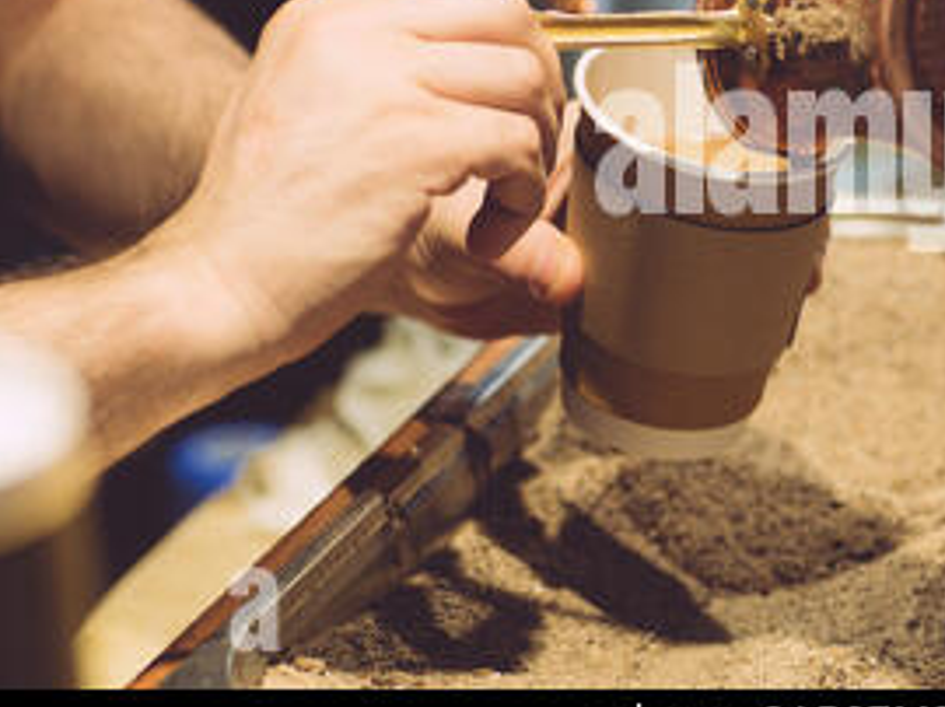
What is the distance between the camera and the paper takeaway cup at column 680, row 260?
68.8 cm
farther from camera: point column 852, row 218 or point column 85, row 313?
point column 852, row 218
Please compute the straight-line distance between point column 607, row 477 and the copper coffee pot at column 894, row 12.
24.3 cm
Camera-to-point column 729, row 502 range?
81.6 cm
